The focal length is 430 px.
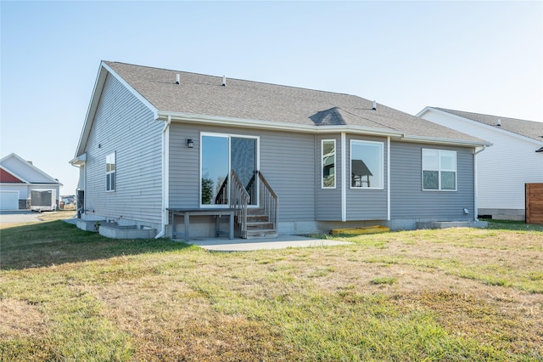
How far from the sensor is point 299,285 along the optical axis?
4996mm

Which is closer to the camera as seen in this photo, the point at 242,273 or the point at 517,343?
the point at 517,343

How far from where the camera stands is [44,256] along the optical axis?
7949 mm

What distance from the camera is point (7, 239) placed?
39.1 feet

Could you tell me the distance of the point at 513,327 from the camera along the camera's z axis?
354cm

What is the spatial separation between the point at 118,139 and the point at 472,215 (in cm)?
1174

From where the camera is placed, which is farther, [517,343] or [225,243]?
[225,243]

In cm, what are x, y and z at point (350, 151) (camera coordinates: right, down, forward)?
(210, -78, 1151)

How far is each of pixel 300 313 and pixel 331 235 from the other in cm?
704

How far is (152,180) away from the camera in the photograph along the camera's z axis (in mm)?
10742

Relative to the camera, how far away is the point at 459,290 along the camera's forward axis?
470 centimetres

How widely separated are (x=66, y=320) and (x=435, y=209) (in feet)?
38.7

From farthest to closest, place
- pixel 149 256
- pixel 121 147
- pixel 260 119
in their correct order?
1. pixel 121 147
2. pixel 260 119
3. pixel 149 256

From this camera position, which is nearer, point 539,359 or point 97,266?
point 539,359

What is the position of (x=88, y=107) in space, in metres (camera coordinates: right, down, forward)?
(-6.96, -2.80, 16.55)

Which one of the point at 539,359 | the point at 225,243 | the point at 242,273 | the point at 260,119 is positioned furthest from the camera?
the point at 260,119

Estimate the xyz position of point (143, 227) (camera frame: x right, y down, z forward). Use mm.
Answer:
(-3369, 1220, 11461)

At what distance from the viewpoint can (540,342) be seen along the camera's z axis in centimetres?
324

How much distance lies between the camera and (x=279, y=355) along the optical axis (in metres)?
3.20

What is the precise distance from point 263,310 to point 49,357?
1.82 metres

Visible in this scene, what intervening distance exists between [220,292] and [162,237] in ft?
17.9

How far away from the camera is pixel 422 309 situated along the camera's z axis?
4.04m

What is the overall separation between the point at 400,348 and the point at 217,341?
4.63 feet
